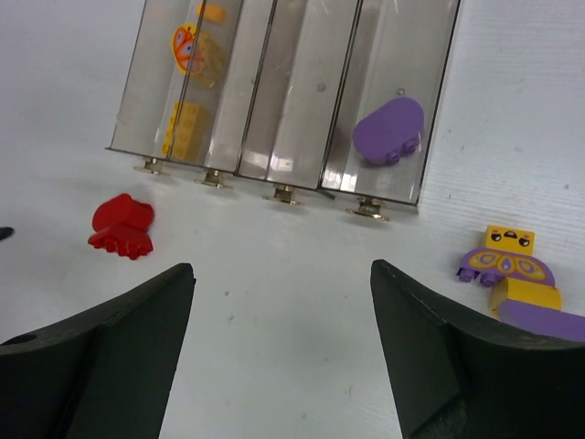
- If you cut the photo vertically between the purple lego at (388, 134) and the yellow lego at (500, 238), would the yellow lego at (500, 238) be on the right-hand piece?
= yes
- Suppose you tipped the photo onto its side so its top edge faced right. Which of the yellow lego at (500, 238) or the purple lego at (388, 134) would sit nearer the right edge?
= the purple lego
- Shifting my gaze from the yellow lego at (500, 238) to the purple lego at (388, 134) in this shot, do my eyes move left or right?
= left
